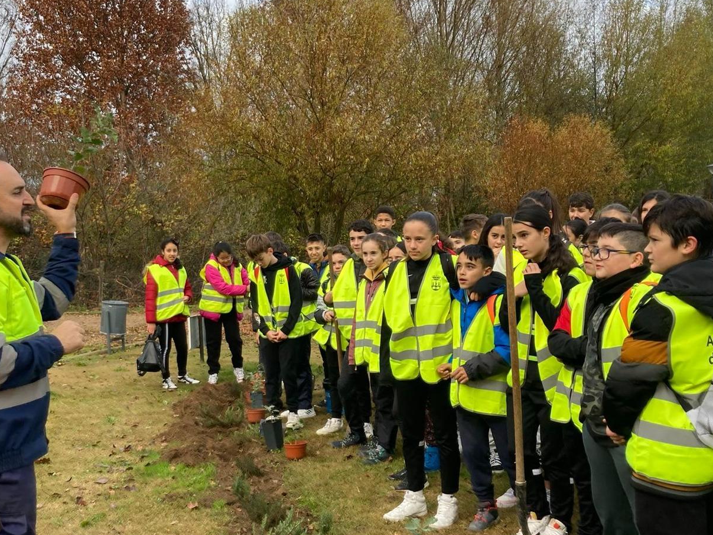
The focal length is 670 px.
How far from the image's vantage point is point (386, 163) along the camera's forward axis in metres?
16.3

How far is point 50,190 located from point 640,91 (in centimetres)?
2741

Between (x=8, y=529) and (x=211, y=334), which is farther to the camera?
(x=211, y=334)

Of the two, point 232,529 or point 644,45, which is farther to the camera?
point 644,45

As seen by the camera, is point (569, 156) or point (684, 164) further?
point (684, 164)

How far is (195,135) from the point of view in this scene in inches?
655

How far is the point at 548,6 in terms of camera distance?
1069 inches

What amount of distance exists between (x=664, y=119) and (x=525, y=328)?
961 inches

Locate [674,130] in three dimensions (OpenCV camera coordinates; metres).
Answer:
(12.04, -5.19, 26.50)

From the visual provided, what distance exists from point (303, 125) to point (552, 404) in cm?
1203

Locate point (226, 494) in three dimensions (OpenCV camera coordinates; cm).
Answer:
(-116, 202, 583)

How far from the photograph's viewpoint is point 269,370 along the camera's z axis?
8673mm

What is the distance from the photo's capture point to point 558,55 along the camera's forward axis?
2731 centimetres

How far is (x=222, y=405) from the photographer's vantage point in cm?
906

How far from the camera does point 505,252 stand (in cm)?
406

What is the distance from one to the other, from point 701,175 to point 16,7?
1070 inches

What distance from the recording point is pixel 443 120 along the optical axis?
61.2 ft

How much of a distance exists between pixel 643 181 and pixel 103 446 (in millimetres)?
24211

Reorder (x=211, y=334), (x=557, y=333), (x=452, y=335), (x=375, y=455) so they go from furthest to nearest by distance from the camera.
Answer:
(x=211, y=334), (x=375, y=455), (x=452, y=335), (x=557, y=333)

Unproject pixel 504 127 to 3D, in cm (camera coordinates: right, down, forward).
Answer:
(540, -512, 2524)

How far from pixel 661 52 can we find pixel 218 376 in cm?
2350

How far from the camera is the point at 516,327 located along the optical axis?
436cm

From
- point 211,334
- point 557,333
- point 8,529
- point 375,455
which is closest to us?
point 8,529
